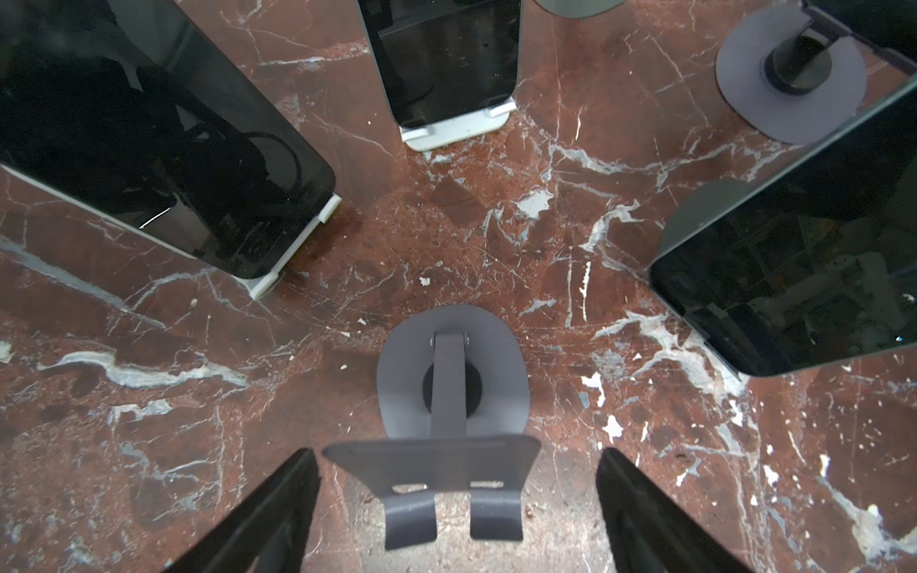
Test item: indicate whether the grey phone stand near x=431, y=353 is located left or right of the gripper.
left

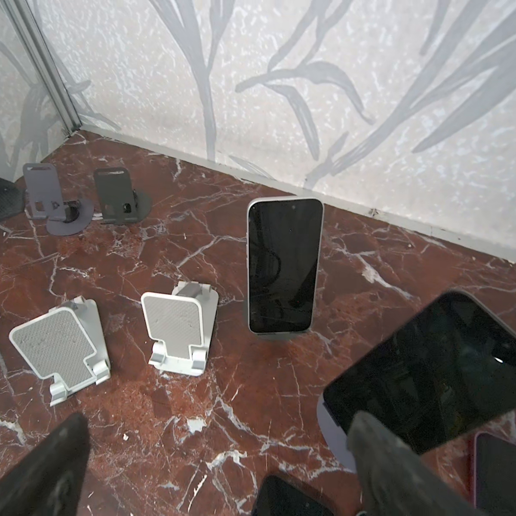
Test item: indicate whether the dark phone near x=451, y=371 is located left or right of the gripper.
right

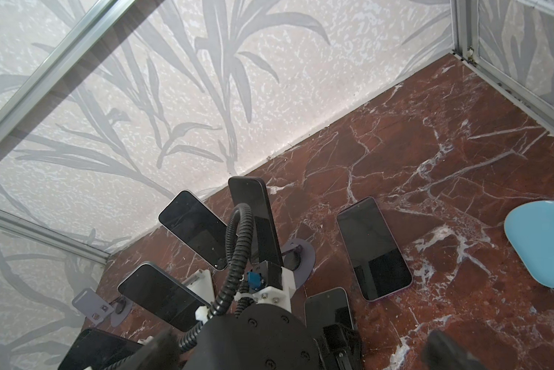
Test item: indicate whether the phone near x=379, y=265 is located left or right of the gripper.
right

